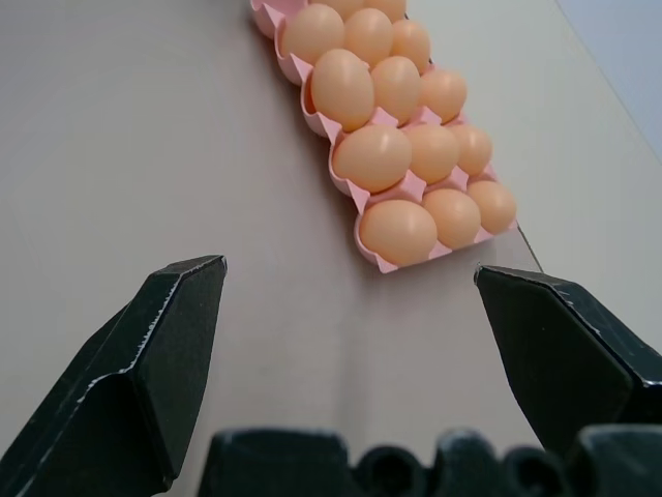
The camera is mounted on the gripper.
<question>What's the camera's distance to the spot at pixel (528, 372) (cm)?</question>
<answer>8.0</answer>
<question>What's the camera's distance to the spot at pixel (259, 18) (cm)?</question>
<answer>28.0</answer>
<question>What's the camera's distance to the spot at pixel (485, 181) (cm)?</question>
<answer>29.3</answer>
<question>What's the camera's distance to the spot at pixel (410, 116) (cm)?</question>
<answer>28.8</answer>
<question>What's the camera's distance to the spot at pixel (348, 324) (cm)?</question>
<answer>22.9</answer>
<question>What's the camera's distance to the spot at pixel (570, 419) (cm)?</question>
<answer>6.8</answer>
